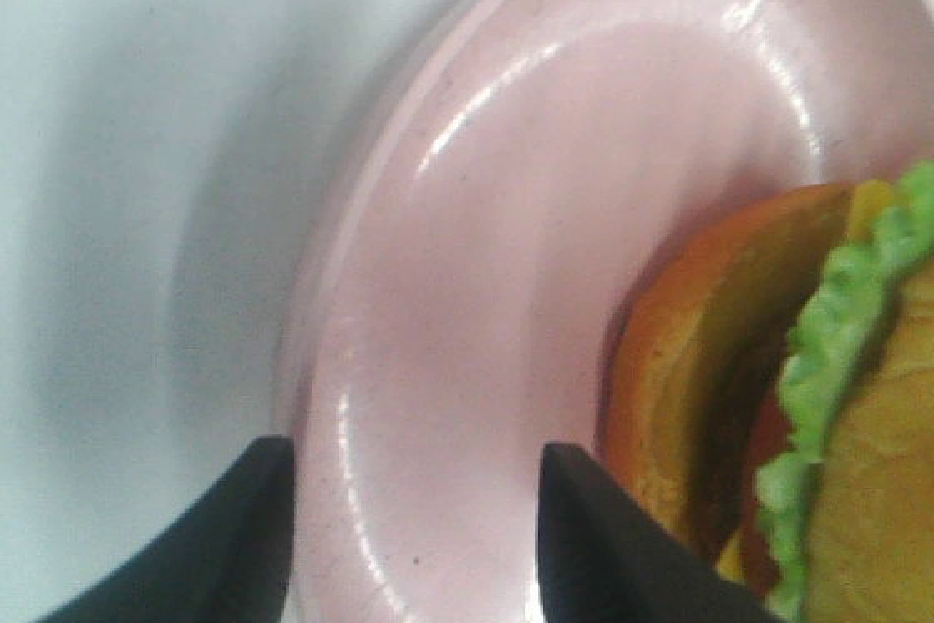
Q1. The gripper needs to line up with the burger; what side-to-side move does that take?
A1. Right 6.9 cm

Q2. what move, relative to the hand itself, reaches the pink plate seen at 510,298
A2. Right 1.8 cm / up 1.0 cm / forward 5.2 cm

Q3. Suppose you drive the end effector forward by 5 cm. Would you still come up short of the burger? (Y/N)
A3. N

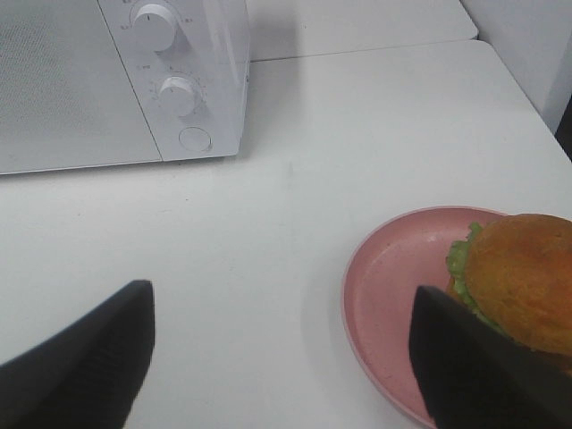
Q4. The gripper needs to line up with the burger; what side-to-side move does that take?
A4. Right 13.9 cm

Q5. Suppose you drive the end effector forward by 17 cm. Would you still come up short of the burger? (Y/N)
A5. N

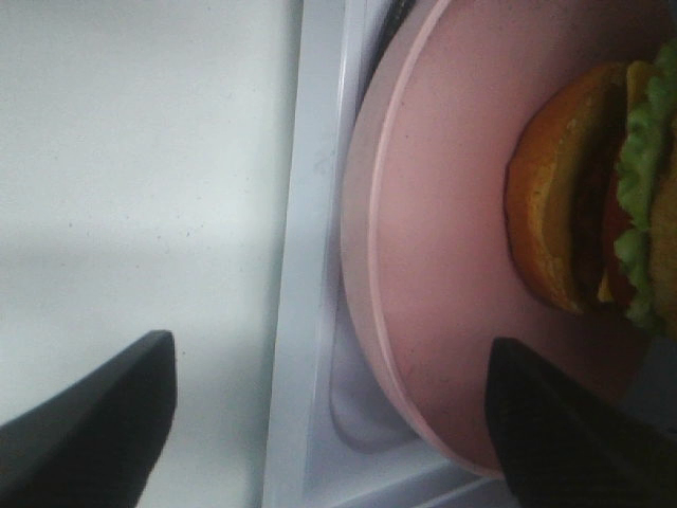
Q6. The gripper needs to line up with the burger seen at 592,202; what side-to-side move does that take?
A6. Right 9.1 cm

Q7. Suppose you drive the end effector forward by 4 cm. Would you still come up short of the round pink plate seen at 444,243? (Y/N)
A7. Y

